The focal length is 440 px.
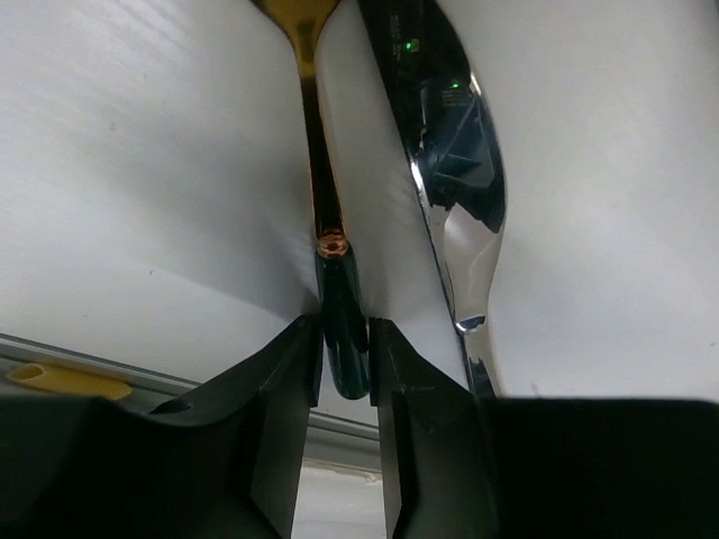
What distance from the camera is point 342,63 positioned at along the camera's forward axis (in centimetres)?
8.5

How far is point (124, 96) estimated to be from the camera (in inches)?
3.34

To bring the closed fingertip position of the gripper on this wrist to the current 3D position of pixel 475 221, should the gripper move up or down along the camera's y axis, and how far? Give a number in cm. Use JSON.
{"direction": "up", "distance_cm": 3.1}

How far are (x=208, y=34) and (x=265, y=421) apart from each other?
0.230 ft

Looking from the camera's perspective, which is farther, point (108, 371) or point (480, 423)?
point (108, 371)

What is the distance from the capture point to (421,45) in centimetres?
8.3

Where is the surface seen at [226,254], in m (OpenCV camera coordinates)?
(-0.036, -0.005, 0.120)

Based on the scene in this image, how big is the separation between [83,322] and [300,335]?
7.0 centimetres

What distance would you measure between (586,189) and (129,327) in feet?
0.462

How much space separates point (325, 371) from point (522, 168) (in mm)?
106

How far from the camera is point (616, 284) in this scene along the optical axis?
0.151 meters

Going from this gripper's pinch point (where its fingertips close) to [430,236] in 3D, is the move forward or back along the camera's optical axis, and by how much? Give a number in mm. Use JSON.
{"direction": "back", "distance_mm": 27}

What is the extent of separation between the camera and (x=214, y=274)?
125 millimetres

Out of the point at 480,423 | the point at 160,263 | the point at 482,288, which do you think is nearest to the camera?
the point at 480,423

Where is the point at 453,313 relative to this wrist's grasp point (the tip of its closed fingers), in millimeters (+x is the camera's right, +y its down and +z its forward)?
(38, -3, 0)

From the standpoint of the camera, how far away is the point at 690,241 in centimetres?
13.8

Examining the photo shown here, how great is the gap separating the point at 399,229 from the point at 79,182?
0.254ft

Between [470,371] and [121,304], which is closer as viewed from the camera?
[121,304]

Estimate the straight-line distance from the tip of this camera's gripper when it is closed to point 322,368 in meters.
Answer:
0.031

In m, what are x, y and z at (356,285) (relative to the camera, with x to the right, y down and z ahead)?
(-0.001, 0.004, 0.128)

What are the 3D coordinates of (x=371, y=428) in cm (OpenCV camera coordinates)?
(0.6, 7.8, 22.2)

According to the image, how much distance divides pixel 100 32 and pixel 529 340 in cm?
16.4

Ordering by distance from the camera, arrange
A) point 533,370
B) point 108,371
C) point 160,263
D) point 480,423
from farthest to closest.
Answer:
point 533,370 → point 108,371 → point 160,263 → point 480,423

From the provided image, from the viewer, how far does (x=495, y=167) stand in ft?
0.351

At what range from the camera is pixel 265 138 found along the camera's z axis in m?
0.095

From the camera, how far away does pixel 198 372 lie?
0.164 meters

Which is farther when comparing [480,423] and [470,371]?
[470,371]
